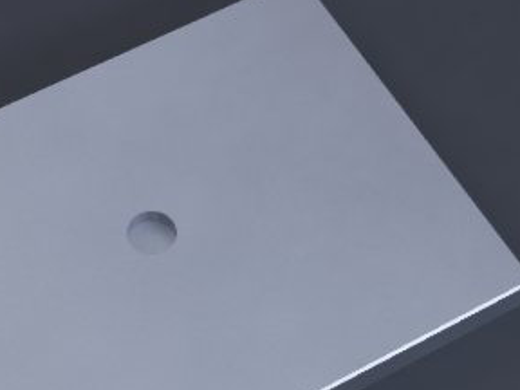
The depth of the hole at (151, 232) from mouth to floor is 0.4 centimeters.
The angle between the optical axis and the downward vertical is 31 degrees.
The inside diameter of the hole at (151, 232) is 1.0 centimeters.
